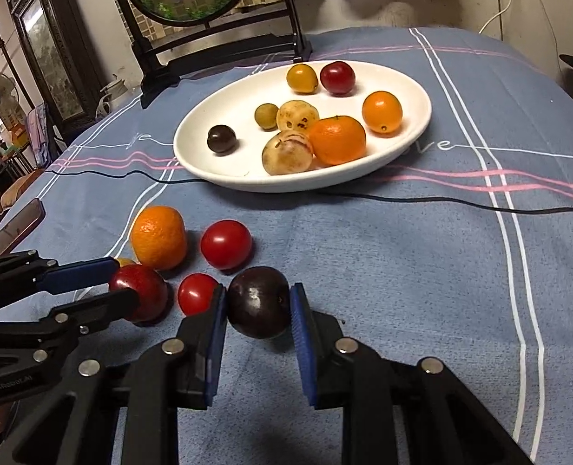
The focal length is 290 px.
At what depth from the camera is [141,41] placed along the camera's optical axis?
46.0cm

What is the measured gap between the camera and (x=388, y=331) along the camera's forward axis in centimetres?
13.1

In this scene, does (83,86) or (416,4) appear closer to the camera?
(416,4)

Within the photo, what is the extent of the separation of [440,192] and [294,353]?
0.142 m

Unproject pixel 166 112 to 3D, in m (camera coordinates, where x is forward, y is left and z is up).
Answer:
(0.416, 0.198, 0.201)

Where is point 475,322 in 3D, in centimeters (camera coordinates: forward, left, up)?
(11.9, -9.8, -4.7)

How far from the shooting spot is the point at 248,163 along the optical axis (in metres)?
0.247

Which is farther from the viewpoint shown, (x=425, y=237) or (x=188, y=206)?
(x=188, y=206)

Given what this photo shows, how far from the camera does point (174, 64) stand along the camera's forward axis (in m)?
0.503

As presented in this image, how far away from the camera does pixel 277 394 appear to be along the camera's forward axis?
124 millimetres

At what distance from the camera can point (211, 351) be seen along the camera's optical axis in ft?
0.257

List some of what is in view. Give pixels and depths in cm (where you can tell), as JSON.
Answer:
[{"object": "tomato", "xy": [197, 294], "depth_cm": 14.8}, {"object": "black cable", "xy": [451, 200]}, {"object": "plate", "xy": [190, 149], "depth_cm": 25.9}, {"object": "dark plum", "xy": [259, 308], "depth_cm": 11.0}]

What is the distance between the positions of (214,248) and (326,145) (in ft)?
0.354

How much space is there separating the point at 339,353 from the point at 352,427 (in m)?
0.028

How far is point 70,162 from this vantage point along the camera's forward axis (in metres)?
0.400

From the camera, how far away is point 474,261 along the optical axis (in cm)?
14.1

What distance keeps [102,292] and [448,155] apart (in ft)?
0.980
